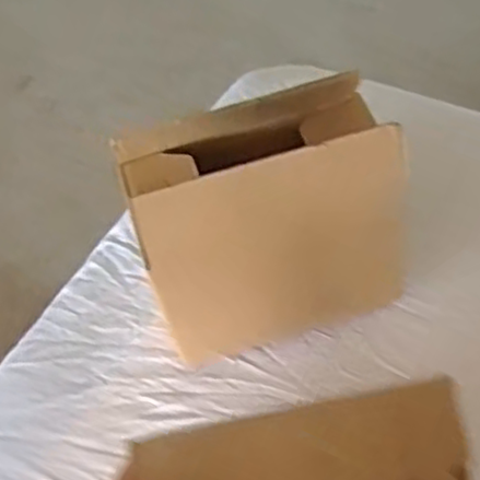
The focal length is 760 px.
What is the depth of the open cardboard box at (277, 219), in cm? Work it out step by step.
Opposite edges: (140, 253), (407, 172)
Physical span ≈ 25.7 cm
Span in pixels = √((407 − 140)² + (253 − 172)²) = 279 px
Distance from the camera = focal length × physical span / span in pixels = 760 × 25.7 / 279 = 70.0 cm
